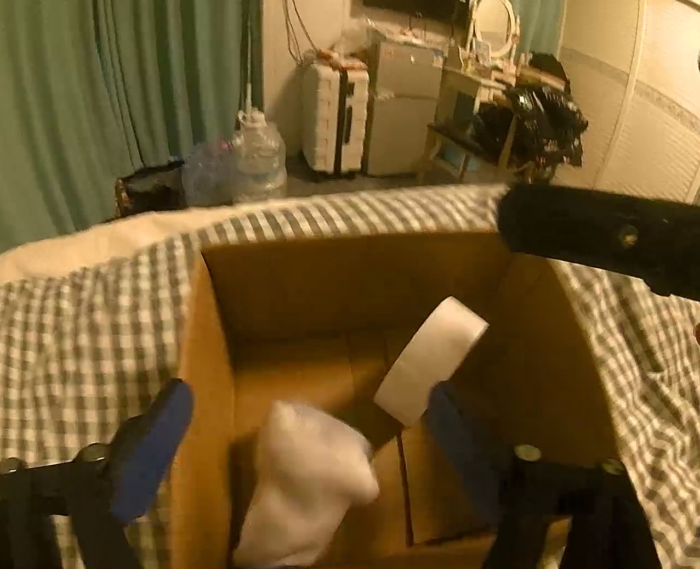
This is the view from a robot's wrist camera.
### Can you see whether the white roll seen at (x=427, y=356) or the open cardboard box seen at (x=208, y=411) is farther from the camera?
It's the white roll.

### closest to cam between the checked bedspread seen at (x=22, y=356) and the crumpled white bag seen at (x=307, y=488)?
The crumpled white bag is in front.

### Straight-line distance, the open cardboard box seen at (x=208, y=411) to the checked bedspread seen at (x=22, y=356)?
About 22.7 centimeters.

